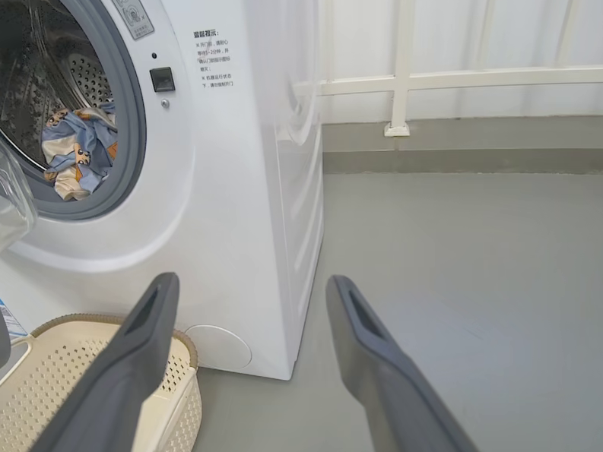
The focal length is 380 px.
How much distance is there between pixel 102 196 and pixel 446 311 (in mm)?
566

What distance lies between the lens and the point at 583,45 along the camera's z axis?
1.008 metres

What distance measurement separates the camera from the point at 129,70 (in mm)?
327

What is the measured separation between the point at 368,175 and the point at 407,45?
1.136 ft

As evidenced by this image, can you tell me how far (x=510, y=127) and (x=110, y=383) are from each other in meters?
1.270

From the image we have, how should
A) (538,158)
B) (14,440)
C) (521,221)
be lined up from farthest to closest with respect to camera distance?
1. (538,158)
2. (521,221)
3. (14,440)

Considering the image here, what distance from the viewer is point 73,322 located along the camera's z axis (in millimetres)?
505

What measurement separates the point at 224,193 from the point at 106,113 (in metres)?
0.236

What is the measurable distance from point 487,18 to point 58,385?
3.991ft

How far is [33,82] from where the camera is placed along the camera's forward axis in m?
0.551

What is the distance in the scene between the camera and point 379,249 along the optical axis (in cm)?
81.6

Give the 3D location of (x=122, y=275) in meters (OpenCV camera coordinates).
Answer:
(-0.237, 0.067, 0.464)

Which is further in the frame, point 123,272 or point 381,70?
point 381,70

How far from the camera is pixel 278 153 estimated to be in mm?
391

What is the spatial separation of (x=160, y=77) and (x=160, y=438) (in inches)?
13.90

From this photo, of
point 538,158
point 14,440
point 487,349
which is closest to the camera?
point 14,440

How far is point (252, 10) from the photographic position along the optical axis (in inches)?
11.51

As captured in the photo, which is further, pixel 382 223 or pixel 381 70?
pixel 381 70

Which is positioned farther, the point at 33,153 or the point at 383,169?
the point at 383,169

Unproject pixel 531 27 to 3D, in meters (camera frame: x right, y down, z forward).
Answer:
(0.566, -0.493, 0.995)

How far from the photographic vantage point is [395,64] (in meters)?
1.003

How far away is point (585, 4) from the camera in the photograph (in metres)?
0.957

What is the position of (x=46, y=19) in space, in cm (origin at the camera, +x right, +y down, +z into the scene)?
(-40.4, -33.3, 52.5)
